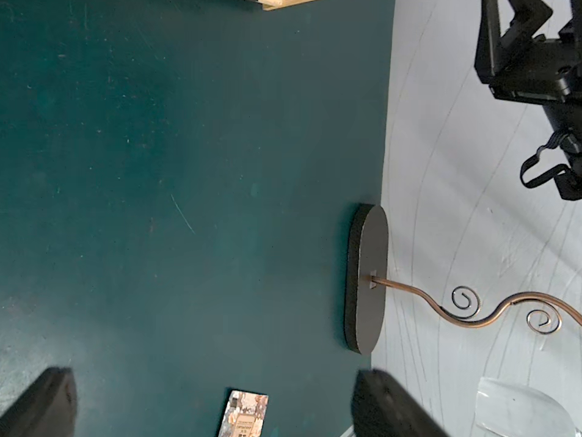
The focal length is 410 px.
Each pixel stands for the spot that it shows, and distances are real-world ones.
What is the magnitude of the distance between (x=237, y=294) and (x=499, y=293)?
48.6 centimetres

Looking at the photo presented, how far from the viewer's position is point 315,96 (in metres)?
0.53

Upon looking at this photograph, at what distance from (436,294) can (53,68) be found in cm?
70.7

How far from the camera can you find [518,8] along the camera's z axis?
0.34 metres

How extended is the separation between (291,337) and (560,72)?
371 mm

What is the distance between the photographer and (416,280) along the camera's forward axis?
798 millimetres

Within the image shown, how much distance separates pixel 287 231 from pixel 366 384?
0.40 meters

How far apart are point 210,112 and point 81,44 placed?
136 mm

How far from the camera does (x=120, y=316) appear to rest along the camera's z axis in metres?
0.31

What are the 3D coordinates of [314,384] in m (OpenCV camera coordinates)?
(0.024, 0.205, 0.605)

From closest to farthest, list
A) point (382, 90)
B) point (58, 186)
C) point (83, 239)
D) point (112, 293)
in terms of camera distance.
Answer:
point (58, 186), point (83, 239), point (112, 293), point (382, 90)

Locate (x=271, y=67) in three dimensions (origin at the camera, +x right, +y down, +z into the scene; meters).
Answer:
(-0.023, -0.157, 0.440)

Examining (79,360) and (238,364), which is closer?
(79,360)

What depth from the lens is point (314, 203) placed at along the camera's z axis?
0.56 metres

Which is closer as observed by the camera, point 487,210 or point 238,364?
point 238,364

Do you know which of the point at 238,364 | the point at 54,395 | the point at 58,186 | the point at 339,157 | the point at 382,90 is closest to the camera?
the point at 54,395

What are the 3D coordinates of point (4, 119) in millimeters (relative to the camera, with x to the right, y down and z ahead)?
(-170, -54, 214)

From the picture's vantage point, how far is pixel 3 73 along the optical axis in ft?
0.68

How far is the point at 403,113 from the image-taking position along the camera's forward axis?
0.79 m

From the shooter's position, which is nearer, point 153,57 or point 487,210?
point 153,57

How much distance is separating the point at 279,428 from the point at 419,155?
1.590 feet

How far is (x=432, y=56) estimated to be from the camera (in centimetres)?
76.1

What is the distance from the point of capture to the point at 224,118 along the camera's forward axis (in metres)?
0.38
